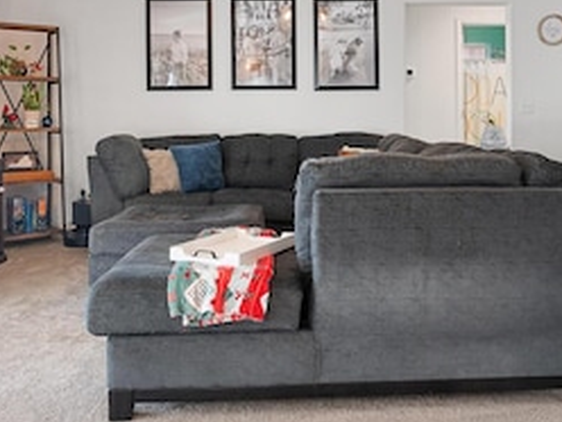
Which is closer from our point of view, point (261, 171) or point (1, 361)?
point (1, 361)

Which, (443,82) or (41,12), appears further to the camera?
(443,82)

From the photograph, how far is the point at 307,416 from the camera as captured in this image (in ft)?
7.94

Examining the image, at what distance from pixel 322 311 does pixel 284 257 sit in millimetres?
384

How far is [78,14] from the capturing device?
20.0 ft

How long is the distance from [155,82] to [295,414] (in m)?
4.31

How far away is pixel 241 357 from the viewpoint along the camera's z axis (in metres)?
2.41

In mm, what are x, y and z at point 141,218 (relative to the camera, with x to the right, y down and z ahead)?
(-813, 29, 4121)

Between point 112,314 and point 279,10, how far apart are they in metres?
4.31

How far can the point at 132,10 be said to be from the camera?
6.07 metres

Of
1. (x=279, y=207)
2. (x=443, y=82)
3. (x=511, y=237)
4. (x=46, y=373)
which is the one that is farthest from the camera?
(x=443, y=82)

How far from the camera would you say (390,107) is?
619 centimetres

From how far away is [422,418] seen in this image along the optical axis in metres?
2.38

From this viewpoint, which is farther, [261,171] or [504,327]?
[261,171]

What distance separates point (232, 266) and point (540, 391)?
49.2 inches

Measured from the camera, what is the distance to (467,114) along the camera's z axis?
7.79m

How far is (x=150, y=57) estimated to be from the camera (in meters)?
6.12

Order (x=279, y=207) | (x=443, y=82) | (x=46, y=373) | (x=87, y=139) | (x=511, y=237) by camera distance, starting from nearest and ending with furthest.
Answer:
(x=511, y=237) → (x=46, y=373) → (x=279, y=207) → (x=87, y=139) → (x=443, y=82)

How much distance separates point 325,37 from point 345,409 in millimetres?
4290

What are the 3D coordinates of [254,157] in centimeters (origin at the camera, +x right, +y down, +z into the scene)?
(-21, -46, 577)

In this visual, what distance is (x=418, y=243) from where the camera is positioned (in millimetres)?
2372

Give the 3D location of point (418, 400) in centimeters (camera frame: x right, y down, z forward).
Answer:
(49, 66, 253)

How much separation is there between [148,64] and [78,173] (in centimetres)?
117
